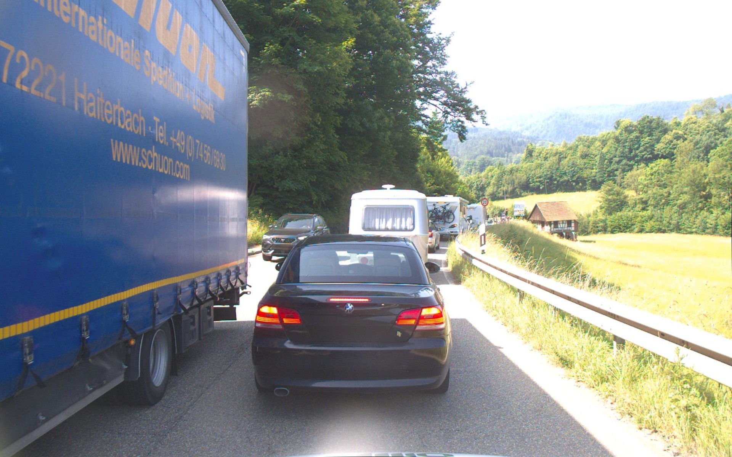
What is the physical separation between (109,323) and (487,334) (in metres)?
5.45

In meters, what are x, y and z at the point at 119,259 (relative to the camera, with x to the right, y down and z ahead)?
(-1.71, 0.22, 4.15)

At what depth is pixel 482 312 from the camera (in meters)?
10.3

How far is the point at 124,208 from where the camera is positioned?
4254 mm

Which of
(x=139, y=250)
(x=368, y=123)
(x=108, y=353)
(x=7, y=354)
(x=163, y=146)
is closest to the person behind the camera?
(x=7, y=354)

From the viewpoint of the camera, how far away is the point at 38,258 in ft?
10.2

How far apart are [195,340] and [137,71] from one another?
112 inches

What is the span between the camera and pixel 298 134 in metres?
35.0

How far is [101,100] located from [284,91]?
28.6 meters

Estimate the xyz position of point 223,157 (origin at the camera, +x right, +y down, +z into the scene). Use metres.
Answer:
(-1.75, -0.75, 7.23)

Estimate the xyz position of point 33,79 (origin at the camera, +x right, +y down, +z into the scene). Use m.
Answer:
(-1.68, -0.69, 3.05)

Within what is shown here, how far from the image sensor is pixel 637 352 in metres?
5.88

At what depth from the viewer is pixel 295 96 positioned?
35949 millimetres

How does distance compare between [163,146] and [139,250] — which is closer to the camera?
[139,250]

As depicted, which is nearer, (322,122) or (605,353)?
(605,353)

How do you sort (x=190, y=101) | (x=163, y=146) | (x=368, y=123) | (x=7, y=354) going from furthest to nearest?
1. (x=368, y=123)
2. (x=190, y=101)
3. (x=163, y=146)
4. (x=7, y=354)

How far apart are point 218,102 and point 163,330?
2787 millimetres

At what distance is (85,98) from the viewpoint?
3649 mm

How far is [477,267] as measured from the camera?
15068 millimetres

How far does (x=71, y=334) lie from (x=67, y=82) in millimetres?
1329

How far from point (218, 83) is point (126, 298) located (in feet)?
11.2

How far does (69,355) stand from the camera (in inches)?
134

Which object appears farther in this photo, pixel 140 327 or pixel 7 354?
pixel 140 327
